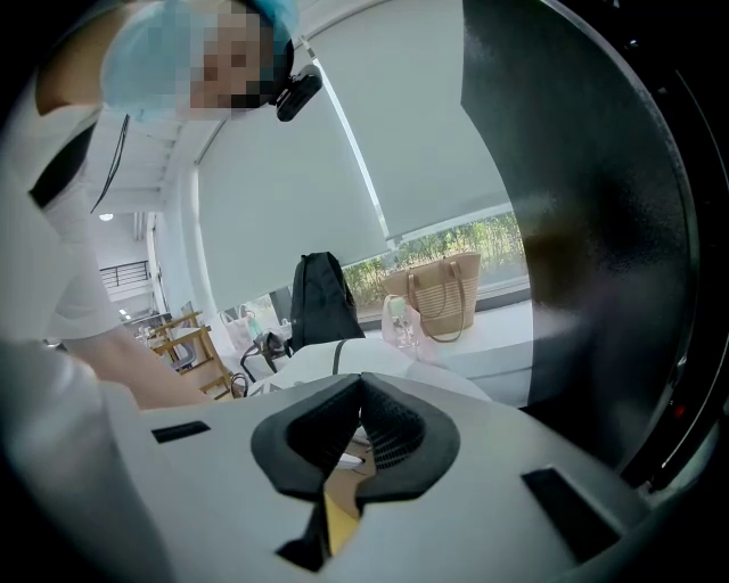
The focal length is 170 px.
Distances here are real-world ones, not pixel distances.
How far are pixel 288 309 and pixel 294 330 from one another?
37.1 centimetres

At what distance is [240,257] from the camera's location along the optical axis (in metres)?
1.05

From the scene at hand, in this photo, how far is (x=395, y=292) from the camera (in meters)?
0.63

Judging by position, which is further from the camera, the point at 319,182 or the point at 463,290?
the point at 319,182

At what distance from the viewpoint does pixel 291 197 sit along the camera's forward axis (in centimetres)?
82.8

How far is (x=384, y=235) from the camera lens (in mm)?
720

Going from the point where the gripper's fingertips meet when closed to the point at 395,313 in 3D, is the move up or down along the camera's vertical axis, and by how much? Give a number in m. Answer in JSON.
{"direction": "down", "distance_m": 0.034}

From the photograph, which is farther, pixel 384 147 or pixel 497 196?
pixel 384 147

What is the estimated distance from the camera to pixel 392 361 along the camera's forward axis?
1.411ft

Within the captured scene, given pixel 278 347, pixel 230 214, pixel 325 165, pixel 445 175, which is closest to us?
pixel 445 175

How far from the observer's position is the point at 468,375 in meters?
0.45

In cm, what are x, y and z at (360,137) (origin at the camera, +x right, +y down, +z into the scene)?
(-2.0, -65.9, 61.5)

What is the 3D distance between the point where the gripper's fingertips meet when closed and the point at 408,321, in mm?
475

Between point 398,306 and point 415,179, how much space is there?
1.585 ft

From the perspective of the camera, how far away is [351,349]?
508 millimetres

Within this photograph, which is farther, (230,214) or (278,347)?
(230,214)

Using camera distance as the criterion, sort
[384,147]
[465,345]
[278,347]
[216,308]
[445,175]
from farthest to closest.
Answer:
1. [216,308]
2. [278,347]
3. [384,147]
4. [445,175]
5. [465,345]

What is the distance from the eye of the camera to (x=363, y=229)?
738 mm

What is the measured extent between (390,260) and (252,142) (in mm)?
1266

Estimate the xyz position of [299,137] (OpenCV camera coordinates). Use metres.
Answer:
(-0.366, -0.835, 0.742)

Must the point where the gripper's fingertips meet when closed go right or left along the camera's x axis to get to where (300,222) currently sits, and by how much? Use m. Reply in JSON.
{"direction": "left", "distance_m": 0.330}

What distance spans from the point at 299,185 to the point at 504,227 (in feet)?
3.47

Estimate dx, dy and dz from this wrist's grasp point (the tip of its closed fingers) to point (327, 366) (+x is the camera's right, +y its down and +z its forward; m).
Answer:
(-0.112, 0.197, 0.408)

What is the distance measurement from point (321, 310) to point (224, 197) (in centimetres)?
125.2

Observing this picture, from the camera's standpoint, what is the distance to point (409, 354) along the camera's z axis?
0.52 meters

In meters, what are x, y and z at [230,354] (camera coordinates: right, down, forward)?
(-1.070, 0.536, 1.121)

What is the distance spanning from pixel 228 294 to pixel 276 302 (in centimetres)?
54.3
